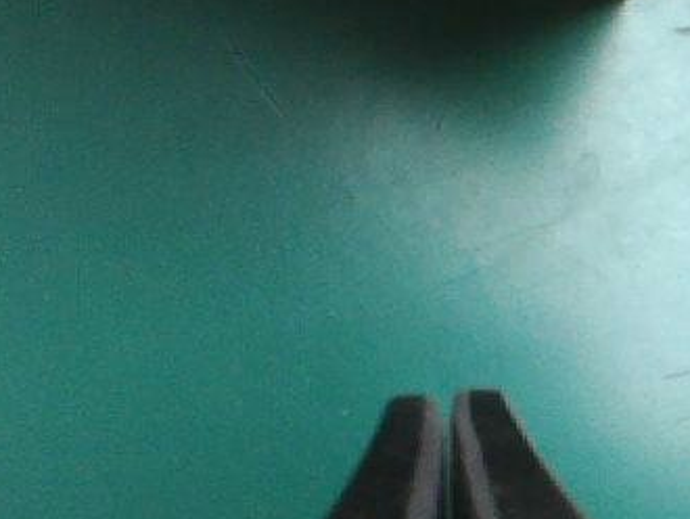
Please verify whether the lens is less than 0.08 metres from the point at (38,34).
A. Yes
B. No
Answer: B
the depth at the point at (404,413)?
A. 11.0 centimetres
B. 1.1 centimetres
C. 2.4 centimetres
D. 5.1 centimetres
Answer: A
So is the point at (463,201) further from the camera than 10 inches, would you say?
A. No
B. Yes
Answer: A
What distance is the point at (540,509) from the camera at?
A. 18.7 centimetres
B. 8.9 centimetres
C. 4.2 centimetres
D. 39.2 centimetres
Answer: B
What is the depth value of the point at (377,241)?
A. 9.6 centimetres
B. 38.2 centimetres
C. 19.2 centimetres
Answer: C
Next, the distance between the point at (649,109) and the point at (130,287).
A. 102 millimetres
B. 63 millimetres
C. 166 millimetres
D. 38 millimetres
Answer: A
